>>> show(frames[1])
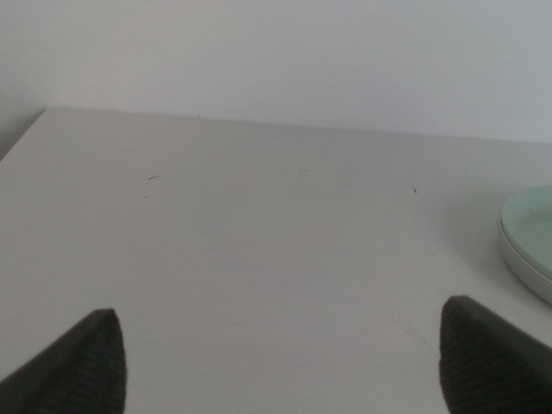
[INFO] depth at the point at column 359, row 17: 59 cm.
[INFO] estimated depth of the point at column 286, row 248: 43 cm.
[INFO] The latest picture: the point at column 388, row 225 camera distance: 49 cm.
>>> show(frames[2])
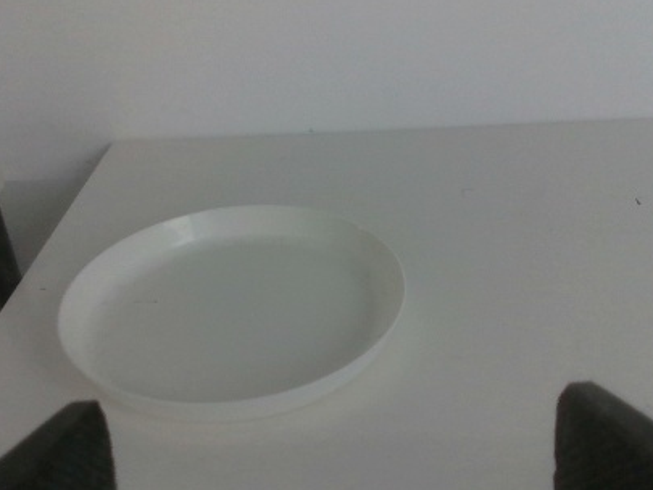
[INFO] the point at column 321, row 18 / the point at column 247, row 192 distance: 16 cm.
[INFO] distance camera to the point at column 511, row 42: 61 cm.
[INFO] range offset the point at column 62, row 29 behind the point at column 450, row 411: 27 cm.
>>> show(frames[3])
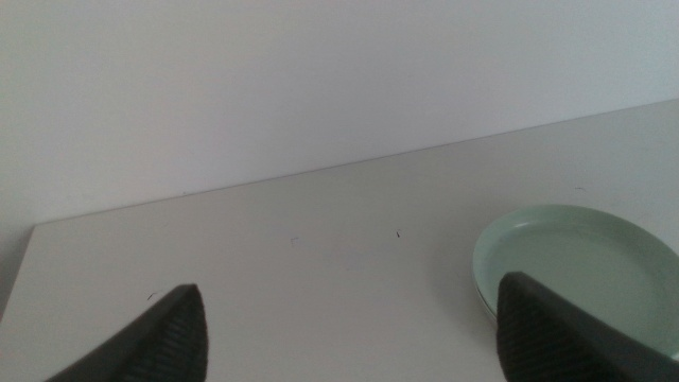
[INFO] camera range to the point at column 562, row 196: 59 cm.
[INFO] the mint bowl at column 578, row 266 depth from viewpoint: 49 cm.
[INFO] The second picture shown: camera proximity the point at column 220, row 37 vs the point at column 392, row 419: The point at column 392, row 419.
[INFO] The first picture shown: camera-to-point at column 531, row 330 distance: 38 cm.
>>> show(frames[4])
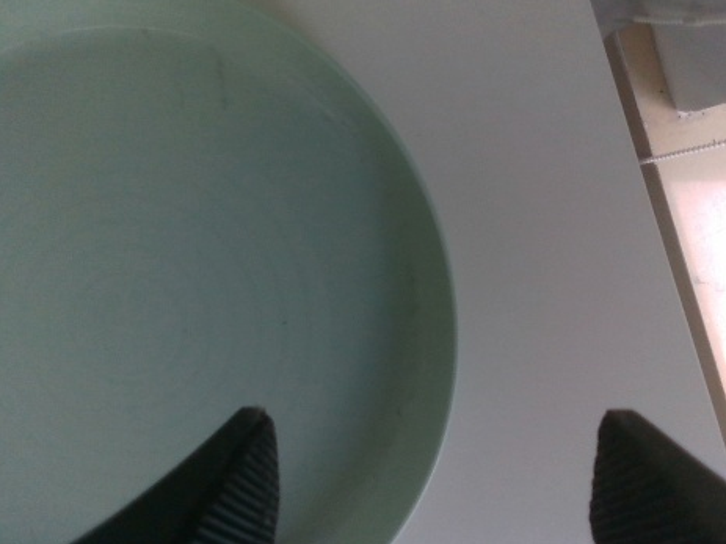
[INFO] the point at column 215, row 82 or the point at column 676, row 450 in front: The point at column 676, row 450.
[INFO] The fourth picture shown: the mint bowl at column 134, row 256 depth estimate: 20 cm.
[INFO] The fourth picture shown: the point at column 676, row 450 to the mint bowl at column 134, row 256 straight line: 15 cm.
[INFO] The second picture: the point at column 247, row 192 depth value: 56 cm.
